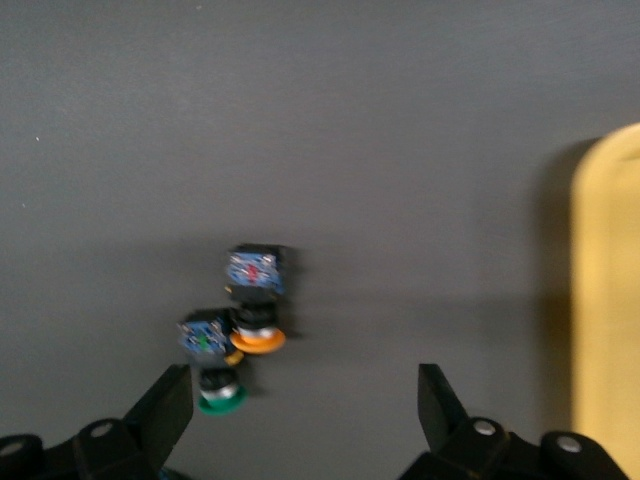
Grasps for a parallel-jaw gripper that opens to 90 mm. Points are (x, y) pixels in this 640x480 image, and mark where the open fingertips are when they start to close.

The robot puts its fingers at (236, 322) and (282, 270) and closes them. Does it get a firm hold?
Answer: No

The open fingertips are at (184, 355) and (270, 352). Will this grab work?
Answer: Yes

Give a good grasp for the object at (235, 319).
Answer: [[182, 304], [291, 316]]

